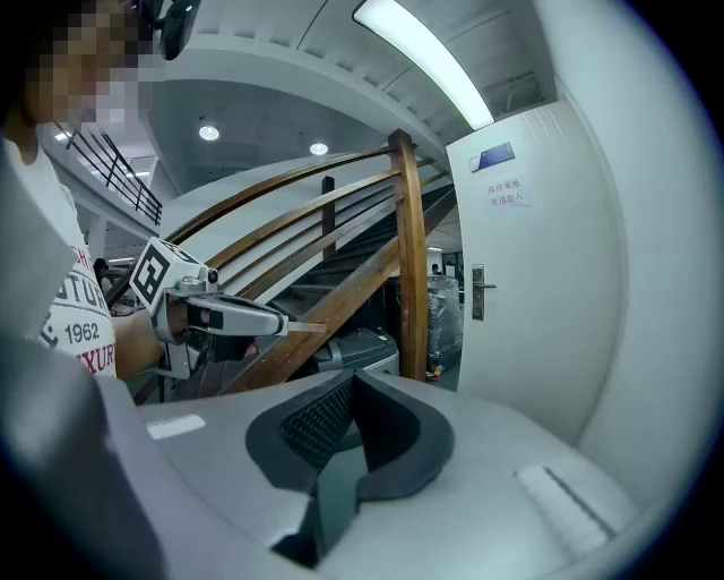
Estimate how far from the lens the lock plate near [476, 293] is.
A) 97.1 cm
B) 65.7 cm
A) 97.1 cm
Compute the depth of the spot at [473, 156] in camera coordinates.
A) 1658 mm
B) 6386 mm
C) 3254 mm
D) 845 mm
D) 845 mm
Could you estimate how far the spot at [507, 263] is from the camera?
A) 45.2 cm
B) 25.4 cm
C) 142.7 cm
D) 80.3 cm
D) 80.3 cm
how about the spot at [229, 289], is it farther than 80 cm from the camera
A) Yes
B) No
A) Yes
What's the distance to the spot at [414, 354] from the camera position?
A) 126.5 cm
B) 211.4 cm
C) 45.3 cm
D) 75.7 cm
A) 126.5 cm
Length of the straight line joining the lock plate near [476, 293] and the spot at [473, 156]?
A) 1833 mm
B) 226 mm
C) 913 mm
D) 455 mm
C) 913 mm
